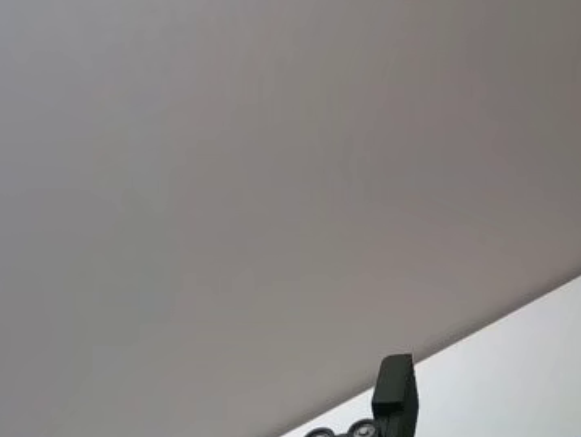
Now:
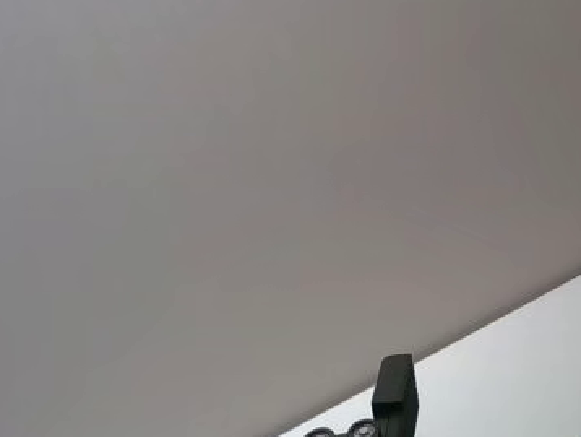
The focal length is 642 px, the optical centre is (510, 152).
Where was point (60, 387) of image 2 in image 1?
[62, 387]
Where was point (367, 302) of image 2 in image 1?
[368, 303]
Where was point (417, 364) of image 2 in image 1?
[419, 364]
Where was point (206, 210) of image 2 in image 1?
[207, 210]
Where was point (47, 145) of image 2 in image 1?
[49, 146]
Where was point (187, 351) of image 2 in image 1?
[188, 351]
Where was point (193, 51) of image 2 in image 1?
[194, 52]
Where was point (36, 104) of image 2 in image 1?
[38, 105]
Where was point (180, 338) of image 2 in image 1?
[182, 338]
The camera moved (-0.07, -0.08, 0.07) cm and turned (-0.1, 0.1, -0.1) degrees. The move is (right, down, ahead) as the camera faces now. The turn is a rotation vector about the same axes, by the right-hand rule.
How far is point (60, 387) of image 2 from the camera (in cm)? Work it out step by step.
Match in image 1: (62, 387)
Lens distortion: too large to triangulate
Depth ≈ 41.4 cm
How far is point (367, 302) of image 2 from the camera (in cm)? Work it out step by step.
Match in image 1: (368, 303)
Lens distortion: small
With the camera's turn undone = (368, 303) rotated by (0.1, -0.1, 0.1) degrees = (367, 302)
Parallax in x = 367 − 367 = 0 px, too small to triangulate
Depth ≈ 50.8 cm
